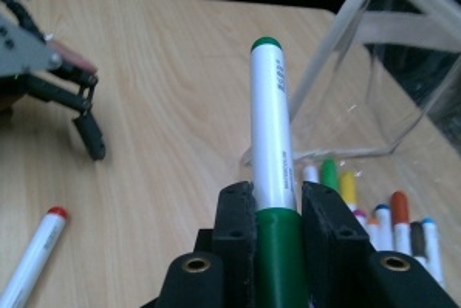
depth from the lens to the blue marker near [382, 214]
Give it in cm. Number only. 33.7
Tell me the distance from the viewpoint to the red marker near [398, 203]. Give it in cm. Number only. 35.5
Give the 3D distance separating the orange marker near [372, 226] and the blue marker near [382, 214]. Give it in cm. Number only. 2.3
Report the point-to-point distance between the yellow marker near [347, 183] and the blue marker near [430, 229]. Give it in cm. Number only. 9.7
